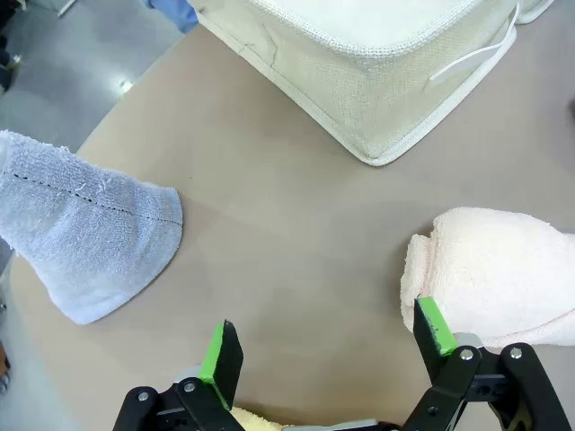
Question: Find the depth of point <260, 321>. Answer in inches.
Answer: 9.9 in

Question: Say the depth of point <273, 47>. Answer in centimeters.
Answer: 20.1 cm

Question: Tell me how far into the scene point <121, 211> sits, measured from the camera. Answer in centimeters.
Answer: 19.0 cm

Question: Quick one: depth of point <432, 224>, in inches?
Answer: 9.1 in

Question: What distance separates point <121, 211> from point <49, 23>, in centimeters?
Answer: 301.1 cm

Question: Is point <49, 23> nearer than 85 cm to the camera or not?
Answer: Nope

